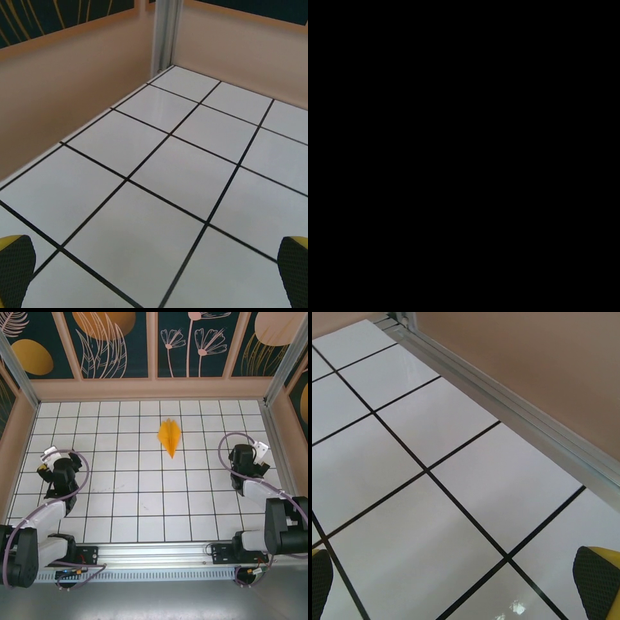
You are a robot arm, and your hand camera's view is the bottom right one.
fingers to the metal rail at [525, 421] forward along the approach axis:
187mm
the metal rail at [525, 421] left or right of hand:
right
